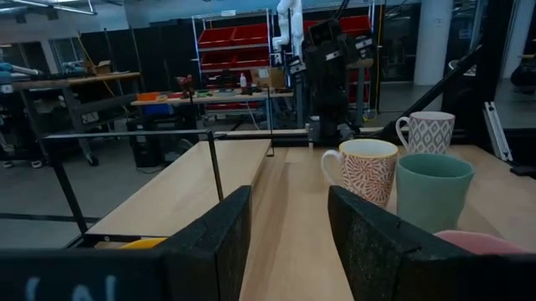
> To set a cup down as far from the patterned mug near (x=362, y=178) as possible, which side of the image should it go on, left or right?
Left
> To get the patterned mug near (x=362, y=178) out of the picture by the longest sideways route, do I slide it left or right?
Left
